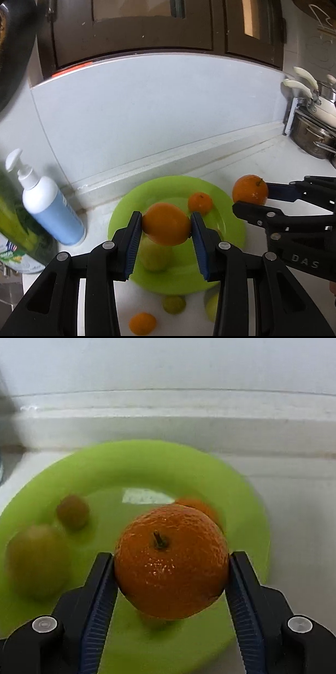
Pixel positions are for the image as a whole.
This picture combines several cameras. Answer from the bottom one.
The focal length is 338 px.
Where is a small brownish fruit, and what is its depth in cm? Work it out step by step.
Position in the image: (72, 511)
Edges: (63, 498), (84, 528)
Span in the image = sqrt((84 - 63)**2 + (528 - 498)**2) = 37 px
Actual span ~ 2.9 cm
Depth = focal length * actual span / span in the image = 338 * 2.9 / 37 = 26.5 cm
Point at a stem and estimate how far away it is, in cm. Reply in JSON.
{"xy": [161, 542], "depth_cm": 10.0}
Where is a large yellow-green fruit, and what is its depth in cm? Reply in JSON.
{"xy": [36, 567], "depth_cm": 20.2}
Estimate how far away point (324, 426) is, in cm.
28.5
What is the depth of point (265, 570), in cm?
21.2
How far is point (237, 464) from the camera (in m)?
0.31
